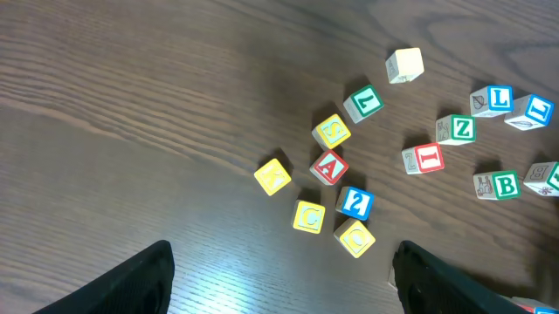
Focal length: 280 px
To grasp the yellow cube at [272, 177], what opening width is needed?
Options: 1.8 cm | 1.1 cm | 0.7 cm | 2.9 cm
2.9 cm
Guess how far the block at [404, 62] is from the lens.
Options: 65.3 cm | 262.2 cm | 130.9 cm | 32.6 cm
32.6 cm
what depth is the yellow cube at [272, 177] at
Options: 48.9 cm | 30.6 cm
30.6 cm
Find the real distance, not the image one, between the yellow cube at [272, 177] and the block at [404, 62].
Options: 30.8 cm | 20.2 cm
20.2 cm
